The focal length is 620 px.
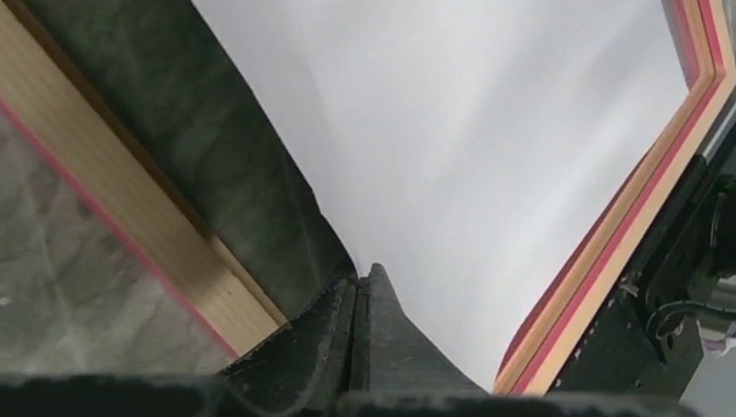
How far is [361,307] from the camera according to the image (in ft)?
0.368

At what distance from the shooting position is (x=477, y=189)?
26.1 centimetres

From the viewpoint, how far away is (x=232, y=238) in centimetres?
19.8

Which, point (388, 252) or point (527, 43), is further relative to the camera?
point (527, 43)

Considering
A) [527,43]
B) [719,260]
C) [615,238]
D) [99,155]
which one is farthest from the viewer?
[719,260]

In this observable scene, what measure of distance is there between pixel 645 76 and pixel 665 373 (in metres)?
0.191

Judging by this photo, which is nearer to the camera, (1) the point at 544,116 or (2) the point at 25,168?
(2) the point at 25,168

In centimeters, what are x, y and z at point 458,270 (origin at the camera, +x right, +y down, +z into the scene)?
(3.8, 2.6, 26.0)

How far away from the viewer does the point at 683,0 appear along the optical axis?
351 mm

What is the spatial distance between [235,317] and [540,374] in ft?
0.508

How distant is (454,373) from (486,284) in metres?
0.194

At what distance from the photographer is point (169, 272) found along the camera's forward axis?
17.2 cm

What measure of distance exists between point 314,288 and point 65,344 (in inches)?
3.18

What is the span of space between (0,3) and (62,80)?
0.066ft

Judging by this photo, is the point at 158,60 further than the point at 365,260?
No

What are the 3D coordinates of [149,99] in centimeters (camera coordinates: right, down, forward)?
(-6.2, -3.1, 17.7)

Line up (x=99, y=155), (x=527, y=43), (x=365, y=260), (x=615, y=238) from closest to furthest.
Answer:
(x=99, y=155), (x=365, y=260), (x=527, y=43), (x=615, y=238)

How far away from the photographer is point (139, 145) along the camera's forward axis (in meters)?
0.173

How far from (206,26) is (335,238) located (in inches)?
3.31

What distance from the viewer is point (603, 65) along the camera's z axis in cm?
31.0

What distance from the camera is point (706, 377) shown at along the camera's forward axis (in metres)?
0.442

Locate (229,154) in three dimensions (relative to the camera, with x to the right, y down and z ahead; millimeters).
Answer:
(-43, -17, 194)

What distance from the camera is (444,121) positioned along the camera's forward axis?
244 millimetres
